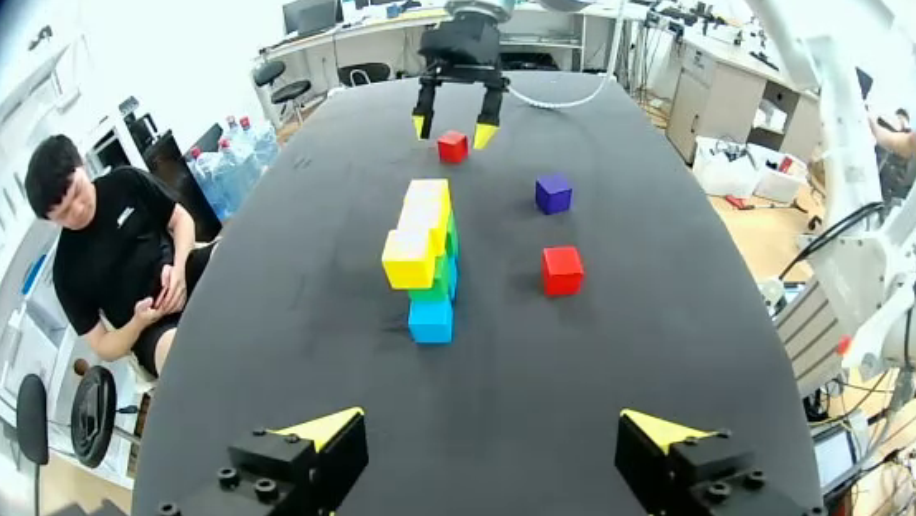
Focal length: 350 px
If a robot used the yellow cube @ (405, 252)'s position as its estimate of where the red cube @ (561, 263) is, which way would that estimate be off in the image, right or left? -> Left.
If a horizontal line sweeps up the photo from its bottom edge, which would it touch first, the green cube @ (438, 288) or the purple cube @ (553, 189)? -> The green cube.
